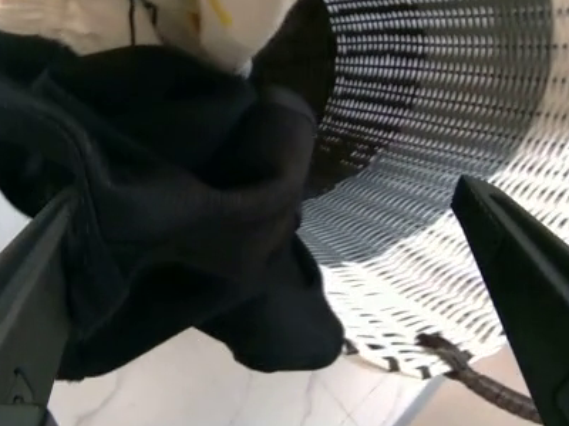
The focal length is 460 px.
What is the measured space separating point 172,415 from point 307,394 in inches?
11.12

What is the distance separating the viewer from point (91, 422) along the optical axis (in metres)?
0.69

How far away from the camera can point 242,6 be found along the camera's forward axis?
0.10 m

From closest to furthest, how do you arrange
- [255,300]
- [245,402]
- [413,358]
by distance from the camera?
1. [255,300]
2. [413,358]
3. [245,402]

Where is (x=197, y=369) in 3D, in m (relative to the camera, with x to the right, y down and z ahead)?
(-0.146, 0.263, 0.766)

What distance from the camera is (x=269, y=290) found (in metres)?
0.21

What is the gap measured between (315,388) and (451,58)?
65.7 centimetres

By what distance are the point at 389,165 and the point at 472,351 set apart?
32.2 centimetres

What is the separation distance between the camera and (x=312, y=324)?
22.9cm

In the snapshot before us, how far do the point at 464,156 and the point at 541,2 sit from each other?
172mm

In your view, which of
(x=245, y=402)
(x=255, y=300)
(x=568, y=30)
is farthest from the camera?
(x=245, y=402)

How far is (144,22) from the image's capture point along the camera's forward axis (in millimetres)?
134

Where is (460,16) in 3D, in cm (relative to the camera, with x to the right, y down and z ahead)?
(20.3, -22.8, 54.5)

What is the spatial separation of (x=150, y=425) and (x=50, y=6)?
0.76 metres

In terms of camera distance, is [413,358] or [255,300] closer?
[255,300]

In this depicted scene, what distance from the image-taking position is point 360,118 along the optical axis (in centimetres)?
66.5

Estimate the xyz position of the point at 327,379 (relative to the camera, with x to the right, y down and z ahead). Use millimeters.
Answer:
(86, 334, 943)

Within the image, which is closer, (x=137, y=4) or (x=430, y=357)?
(x=137, y=4)

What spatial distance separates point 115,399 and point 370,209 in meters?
0.49

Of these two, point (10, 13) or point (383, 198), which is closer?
point (10, 13)

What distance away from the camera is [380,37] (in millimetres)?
625

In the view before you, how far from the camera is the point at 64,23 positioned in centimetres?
12.9

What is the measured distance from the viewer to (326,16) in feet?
2.15
